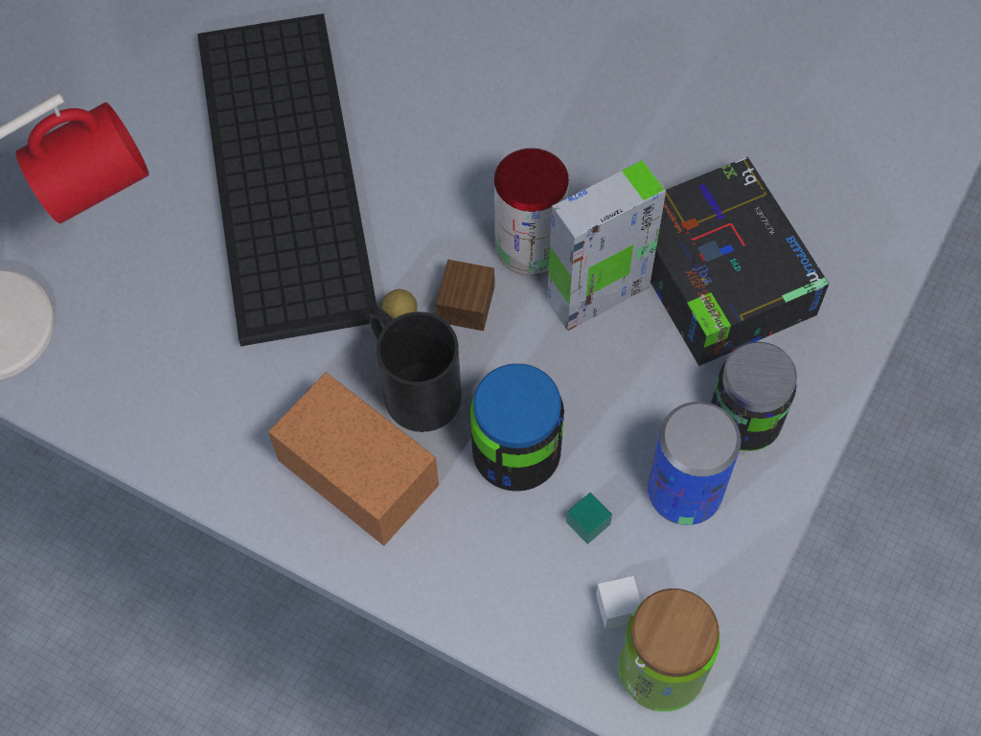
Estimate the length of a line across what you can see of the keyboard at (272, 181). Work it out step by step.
Real size ≈ 13.0 cm
Opposite edges: (218, 190), (352, 168)
Size in the image = √((352 − 218)² + (190 − 168)²) = 136 px
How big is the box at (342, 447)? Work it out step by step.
Real size ≈ 13.9 cm
Opposite edges: (292, 406), (418, 508)
Size in the image = √((418 − 292)² + (508 − 406)²) = 162 px
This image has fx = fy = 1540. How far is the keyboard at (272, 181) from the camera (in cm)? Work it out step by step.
Depth = focal length × real size / size in the image = 1540 × 13.0 / 136 = 147.2 cm
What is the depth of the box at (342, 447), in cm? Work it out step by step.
Depth = focal length × real size / size in the image = 1540 × 13.9 / 162 = 132.1 cm
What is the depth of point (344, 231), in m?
1.452
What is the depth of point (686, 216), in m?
1.403
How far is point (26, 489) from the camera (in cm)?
219.4
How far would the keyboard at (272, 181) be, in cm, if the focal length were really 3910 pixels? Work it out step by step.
Depth = focal length × real size / size in the image = 3910 × 13.0 / 136 = 373.8 cm
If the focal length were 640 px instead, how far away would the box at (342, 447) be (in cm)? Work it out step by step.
Depth = focal length × real size / size in the image = 640 × 13.9 / 162 = 54.9 cm
